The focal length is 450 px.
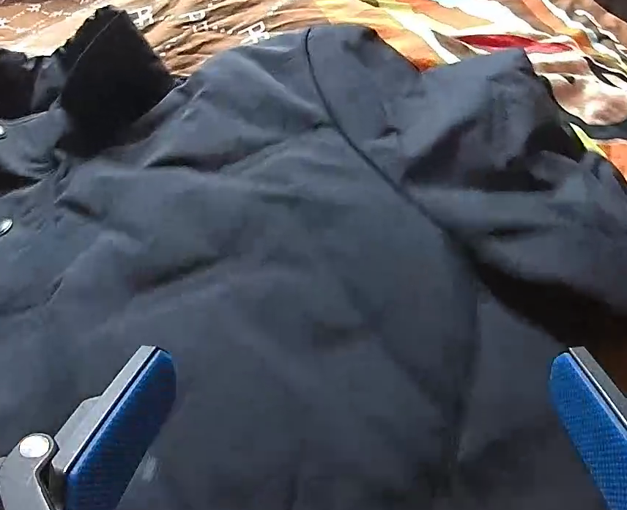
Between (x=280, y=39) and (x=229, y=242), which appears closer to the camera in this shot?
(x=229, y=242)

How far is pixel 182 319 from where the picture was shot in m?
0.19

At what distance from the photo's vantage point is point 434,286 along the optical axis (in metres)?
0.18

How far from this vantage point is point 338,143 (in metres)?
0.24

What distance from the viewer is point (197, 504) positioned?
14.2cm

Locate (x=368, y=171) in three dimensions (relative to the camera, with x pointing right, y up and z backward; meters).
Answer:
(0.028, 0.042, -0.224)

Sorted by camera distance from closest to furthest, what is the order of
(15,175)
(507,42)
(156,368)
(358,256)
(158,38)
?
(156,368) → (358,256) → (15,175) → (158,38) → (507,42)

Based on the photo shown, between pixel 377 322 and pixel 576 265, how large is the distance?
0.09 metres

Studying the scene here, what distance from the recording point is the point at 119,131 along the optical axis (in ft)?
0.99

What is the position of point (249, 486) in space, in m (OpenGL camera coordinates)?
(-0.025, -0.083, -0.145)

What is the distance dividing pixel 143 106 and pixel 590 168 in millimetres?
304

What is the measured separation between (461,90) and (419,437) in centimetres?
20.0

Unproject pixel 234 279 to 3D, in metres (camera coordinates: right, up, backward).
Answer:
(-0.035, -0.011, -0.198)

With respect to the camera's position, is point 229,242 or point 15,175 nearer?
point 229,242

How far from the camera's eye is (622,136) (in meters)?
0.43

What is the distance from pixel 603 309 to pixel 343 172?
0.14 meters

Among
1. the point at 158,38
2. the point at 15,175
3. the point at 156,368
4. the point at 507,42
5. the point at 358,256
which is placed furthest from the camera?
the point at 507,42

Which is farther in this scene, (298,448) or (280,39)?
(280,39)

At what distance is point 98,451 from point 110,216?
0.19 metres

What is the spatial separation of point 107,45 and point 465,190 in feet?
0.89

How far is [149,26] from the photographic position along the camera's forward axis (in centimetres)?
38.1

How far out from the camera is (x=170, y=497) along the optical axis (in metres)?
0.14

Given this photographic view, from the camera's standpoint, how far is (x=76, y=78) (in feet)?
0.95
